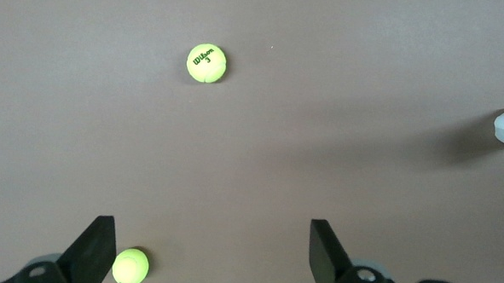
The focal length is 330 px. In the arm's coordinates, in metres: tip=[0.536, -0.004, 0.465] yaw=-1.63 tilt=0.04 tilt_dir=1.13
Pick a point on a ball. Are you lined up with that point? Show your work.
Ball: pixel (205, 62)
Going straight down, the gripper lands at: (238, 127)
Gap right in the image ~ -0.050 m
Gap up in the image ~ 0.118 m
Image right, in the arm's axes = (cos(yaw), sin(yaw)) = (cos(-1.63), sin(-1.63)) = (-0.059, -0.998)
Image up, in the arm's axes = (-sin(yaw), cos(yaw)) = (0.998, -0.059)
Move = gap right * image right + gap up * image up = -0.050 * (-0.059, -0.998) + 0.118 * (0.998, -0.059) = (0.121, 0.043) m
Goal = tip + move = (0.536, -0.004) + (0.121, 0.043) = (0.657, 0.039) m
Length of the move = sqrt(0.121**2 + 0.043**2) = 0.128 m
Lined up (within 0.02 m)? 0.128 >= 0.02, so no
